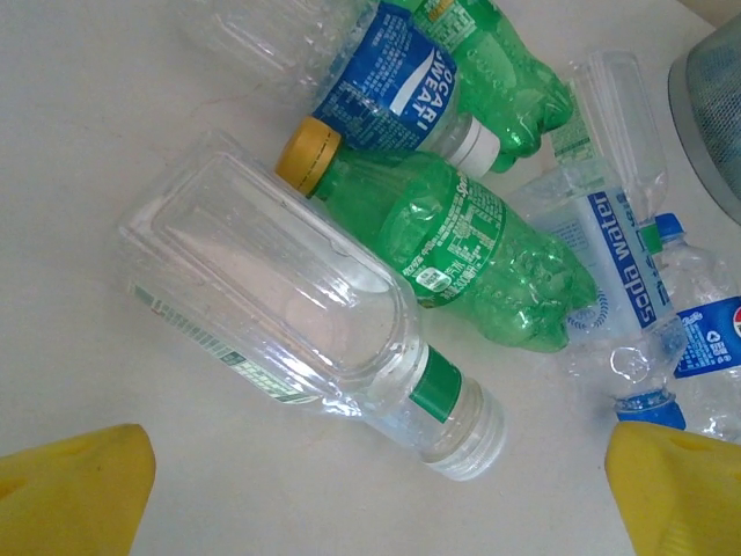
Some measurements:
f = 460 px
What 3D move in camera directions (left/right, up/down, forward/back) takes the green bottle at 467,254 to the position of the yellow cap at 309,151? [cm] left 6.4 / up 4.0 / back 0.8
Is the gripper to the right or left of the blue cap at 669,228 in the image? left
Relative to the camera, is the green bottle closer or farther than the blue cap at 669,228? closer
